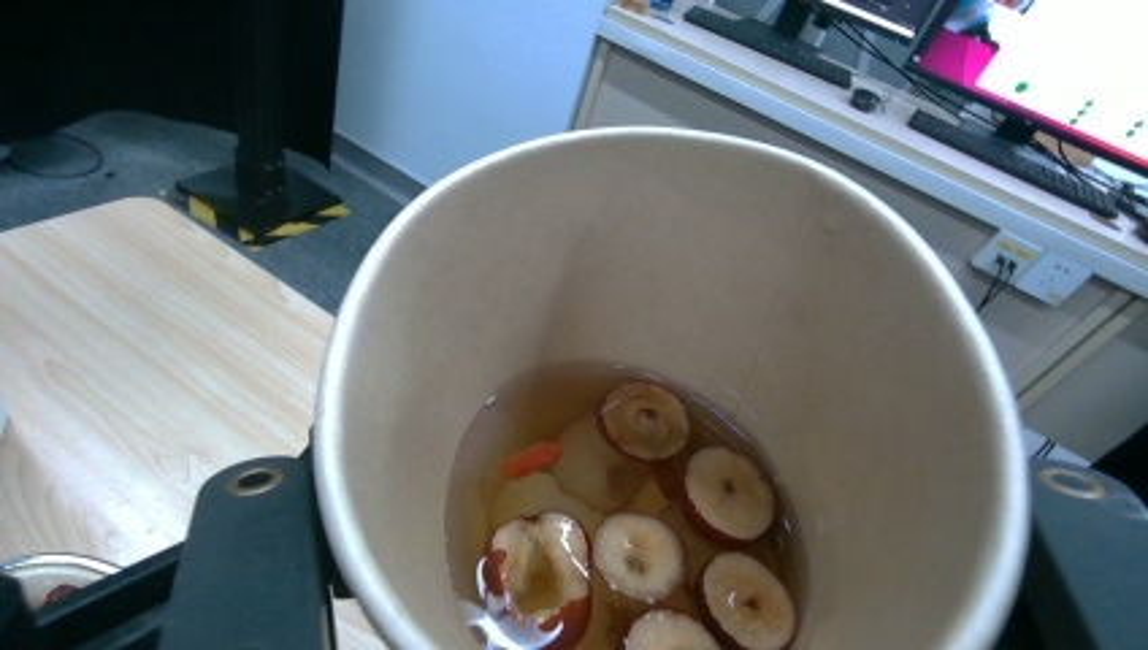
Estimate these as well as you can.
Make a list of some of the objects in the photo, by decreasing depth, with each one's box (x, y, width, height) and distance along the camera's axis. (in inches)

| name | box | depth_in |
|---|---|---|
| black keyboard | [685, 5, 168, 84] | 57.9 |
| computer monitor | [907, 0, 241, 176] | 50.0 |
| black keyboard | [907, 111, 211, 106] | 49.6 |
| black computer mouse | [850, 87, 33, 27] | 49.1 |
| white power socket | [972, 230, 70, 54] | 43.8 |
| white power socket | [1015, 252, 76, 54] | 43.6 |
| dried red date slice | [598, 382, 92, 78] | 5.9 |
| dried red date slice | [682, 447, 92, 97] | 5.5 |

